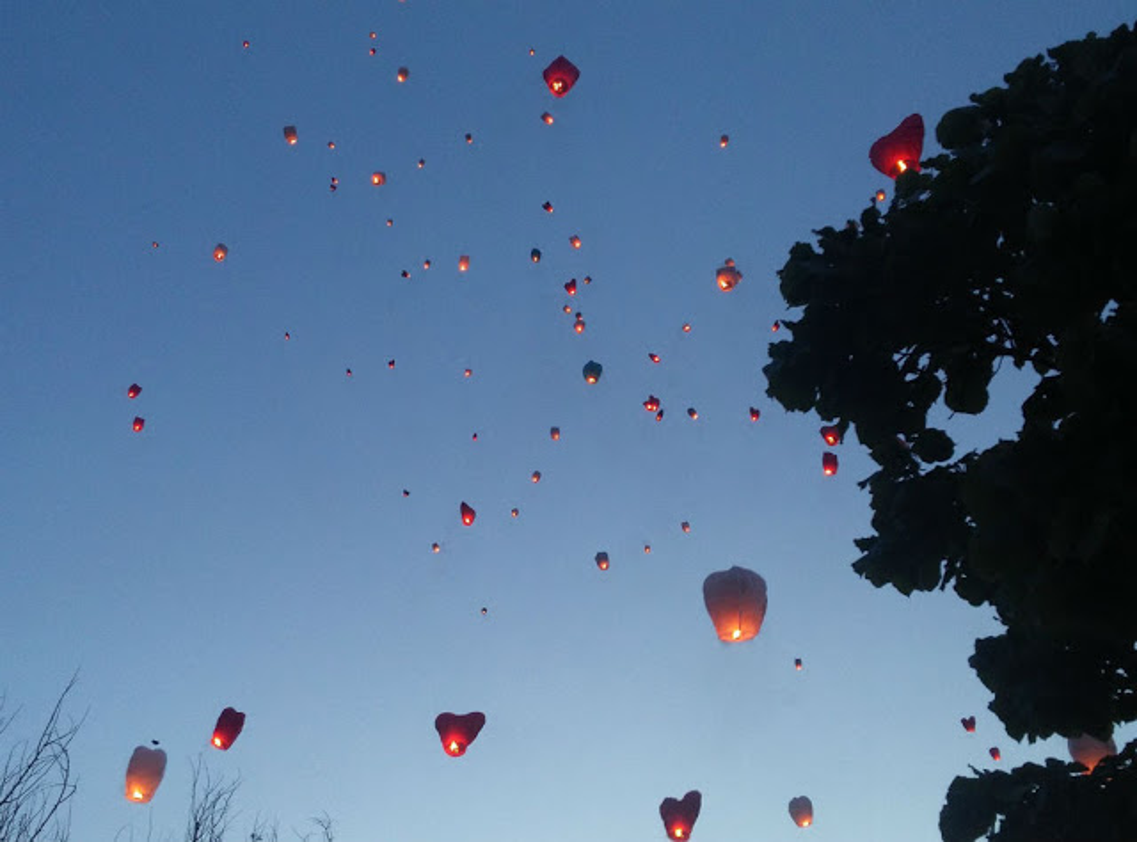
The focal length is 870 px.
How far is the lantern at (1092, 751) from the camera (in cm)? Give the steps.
Edges: (1068, 751), (1116, 751)
Real span ≈ 31.9 cm
Apparent span = 1116 - 1068 = 48 px
Distance from the camera = focal length × real span / apparent span = 870 × 31.9 / 48 = 578.2 cm
